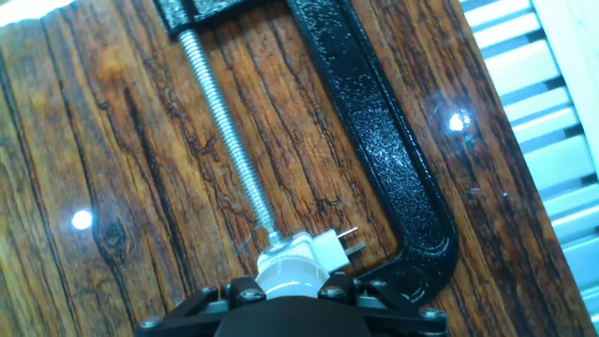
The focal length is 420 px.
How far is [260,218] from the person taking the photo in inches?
12.32

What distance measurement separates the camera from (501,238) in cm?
32.8

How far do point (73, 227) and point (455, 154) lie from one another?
1.005 feet

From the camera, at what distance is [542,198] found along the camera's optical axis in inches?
12.93

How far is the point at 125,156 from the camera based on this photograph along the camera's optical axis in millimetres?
337

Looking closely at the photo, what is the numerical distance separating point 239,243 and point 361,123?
13.5 centimetres

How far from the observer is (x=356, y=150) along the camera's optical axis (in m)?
0.33

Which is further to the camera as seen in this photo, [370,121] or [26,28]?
[26,28]

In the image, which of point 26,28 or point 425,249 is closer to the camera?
point 425,249

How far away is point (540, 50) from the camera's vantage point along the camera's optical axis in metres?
0.33

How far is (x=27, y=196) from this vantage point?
1.114 ft

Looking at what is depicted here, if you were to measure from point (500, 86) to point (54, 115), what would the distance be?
1.155 ft

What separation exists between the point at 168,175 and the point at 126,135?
46 millimetres

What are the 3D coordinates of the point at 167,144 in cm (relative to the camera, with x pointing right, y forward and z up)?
(-10.8, 33.6, 1.6)

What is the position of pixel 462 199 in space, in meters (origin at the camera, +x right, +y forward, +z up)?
(0.124, 0.329, -0.027)

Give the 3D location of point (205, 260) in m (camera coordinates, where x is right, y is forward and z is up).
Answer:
(-0.077, 0.335, -0.076)

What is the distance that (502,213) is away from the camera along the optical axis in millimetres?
328

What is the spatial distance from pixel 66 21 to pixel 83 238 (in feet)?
0.57

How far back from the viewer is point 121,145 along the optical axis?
0.34 m

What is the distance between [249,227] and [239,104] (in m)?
0.10
